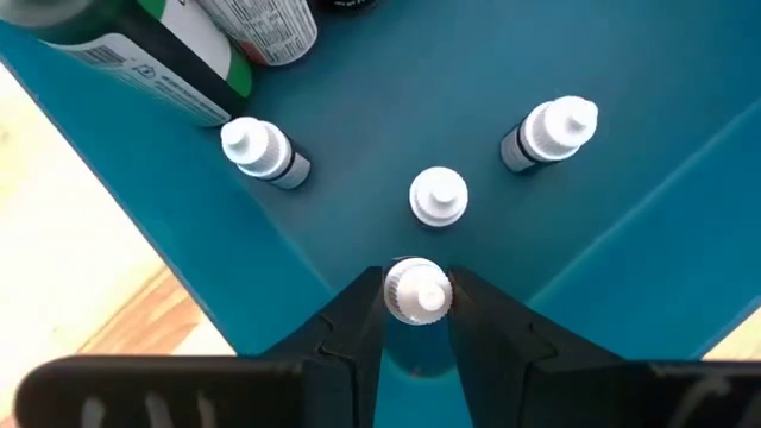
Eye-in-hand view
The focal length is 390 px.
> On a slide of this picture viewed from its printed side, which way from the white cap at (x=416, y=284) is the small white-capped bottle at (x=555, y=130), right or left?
Right
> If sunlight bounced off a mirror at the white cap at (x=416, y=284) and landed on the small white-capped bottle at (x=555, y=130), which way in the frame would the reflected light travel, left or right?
Right
